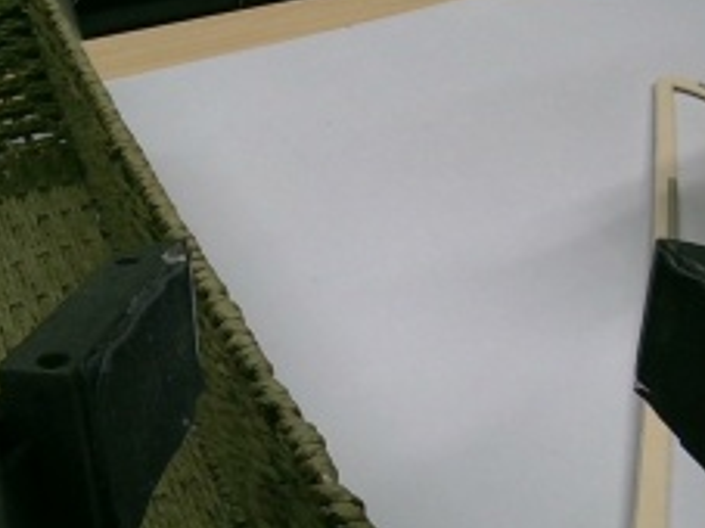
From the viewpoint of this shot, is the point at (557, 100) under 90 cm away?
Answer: yes
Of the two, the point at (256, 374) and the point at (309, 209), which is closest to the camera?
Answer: the point at (256, 374)
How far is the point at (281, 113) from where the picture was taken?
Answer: 43.9 cm
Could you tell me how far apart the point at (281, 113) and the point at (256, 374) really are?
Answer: 31.5 cm
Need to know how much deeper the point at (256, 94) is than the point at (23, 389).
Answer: 38.4 cm
